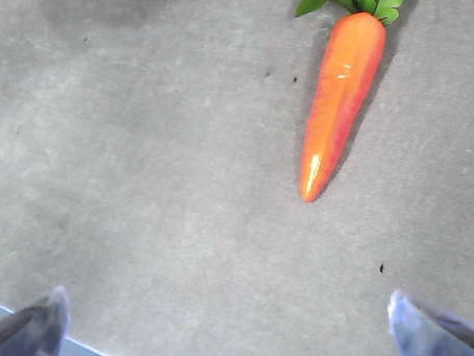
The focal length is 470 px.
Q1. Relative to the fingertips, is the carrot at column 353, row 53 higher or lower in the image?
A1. Higher.

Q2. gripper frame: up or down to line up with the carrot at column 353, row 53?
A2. Up.

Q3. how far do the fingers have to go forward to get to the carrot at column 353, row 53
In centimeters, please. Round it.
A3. 24 cm.

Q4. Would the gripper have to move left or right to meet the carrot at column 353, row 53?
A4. Right.

